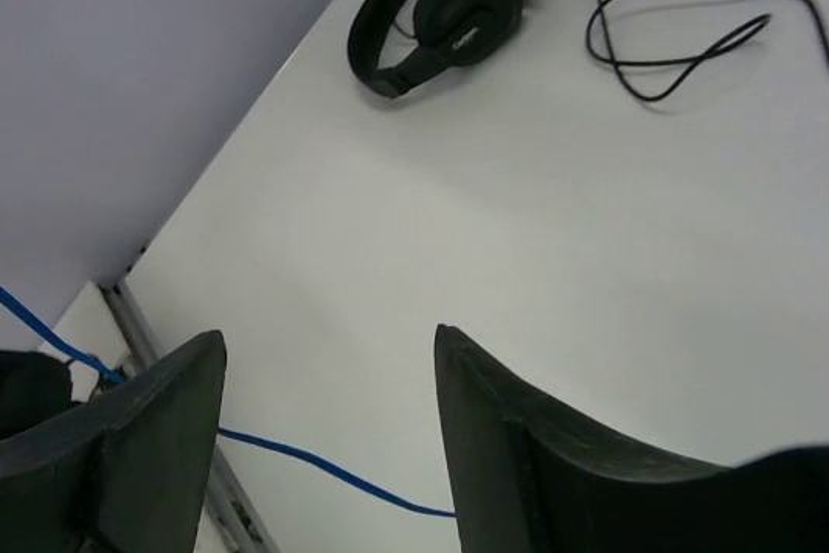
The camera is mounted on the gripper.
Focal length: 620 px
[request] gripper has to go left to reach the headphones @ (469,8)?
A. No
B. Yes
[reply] A.
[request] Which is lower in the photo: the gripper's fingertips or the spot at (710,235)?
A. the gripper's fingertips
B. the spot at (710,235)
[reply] A.
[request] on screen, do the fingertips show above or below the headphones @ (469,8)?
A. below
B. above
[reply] A.
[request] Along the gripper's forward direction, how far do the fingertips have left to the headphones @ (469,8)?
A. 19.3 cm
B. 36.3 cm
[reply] B.
